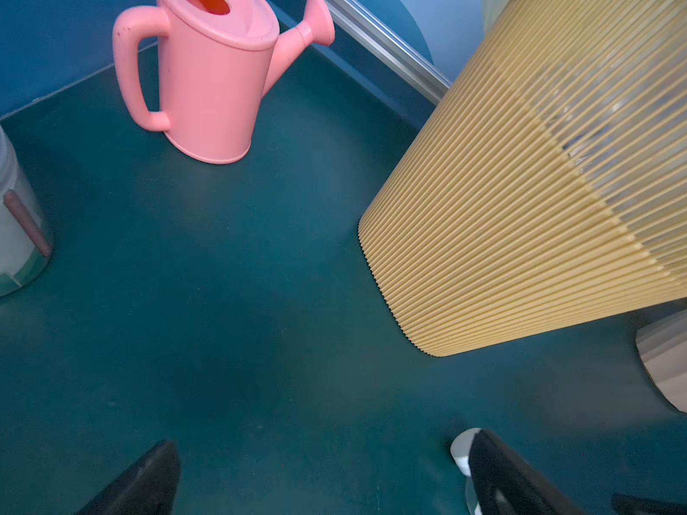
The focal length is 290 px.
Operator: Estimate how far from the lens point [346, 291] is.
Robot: around 0.309 m
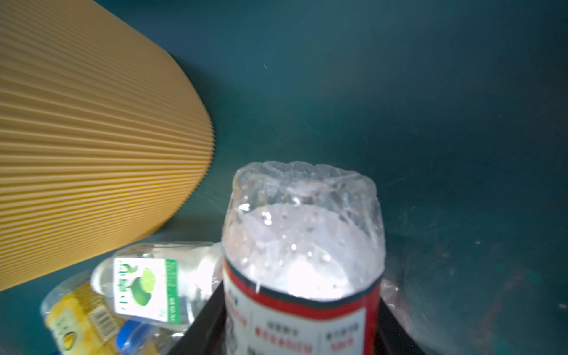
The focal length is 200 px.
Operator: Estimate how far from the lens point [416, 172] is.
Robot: around 0.148 m
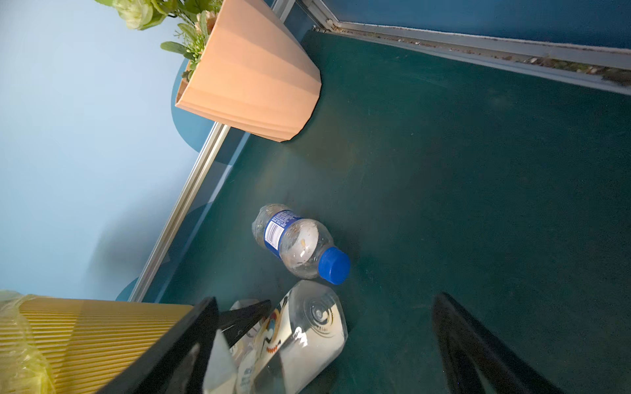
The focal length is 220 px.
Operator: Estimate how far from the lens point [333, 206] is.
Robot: around 0.291 m
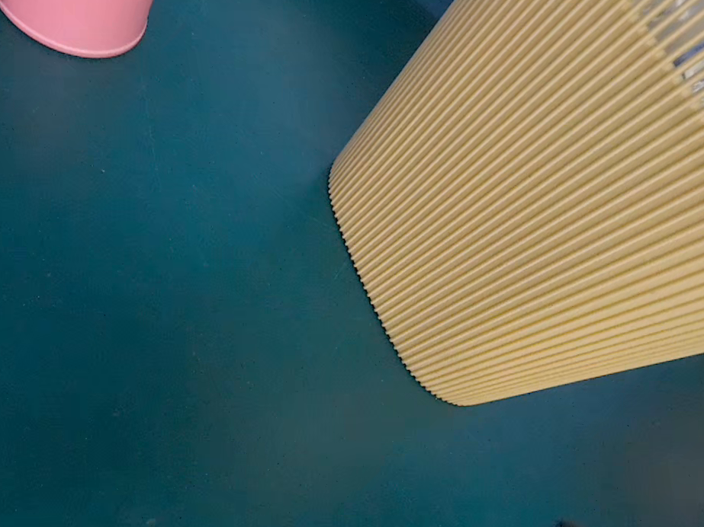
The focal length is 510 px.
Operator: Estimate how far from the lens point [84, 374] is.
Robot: around 0.218 m
